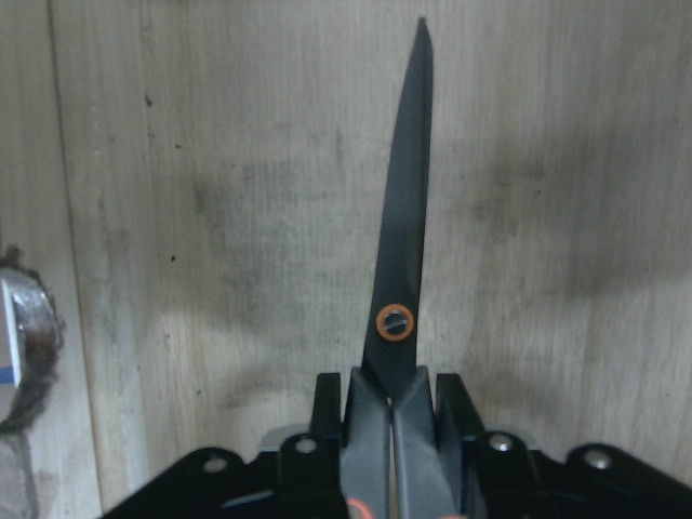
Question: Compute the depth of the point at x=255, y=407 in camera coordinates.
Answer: 194 mm

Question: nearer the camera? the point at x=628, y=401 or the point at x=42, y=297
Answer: the point at x=42, y=297

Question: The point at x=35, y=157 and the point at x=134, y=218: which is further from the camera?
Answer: the point at x=134, y=218

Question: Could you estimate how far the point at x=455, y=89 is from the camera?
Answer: 168 mm

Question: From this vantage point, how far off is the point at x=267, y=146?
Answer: 174 mm

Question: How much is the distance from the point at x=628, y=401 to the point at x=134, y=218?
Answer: 189 mm

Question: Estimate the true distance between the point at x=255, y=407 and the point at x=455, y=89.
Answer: 136 mm

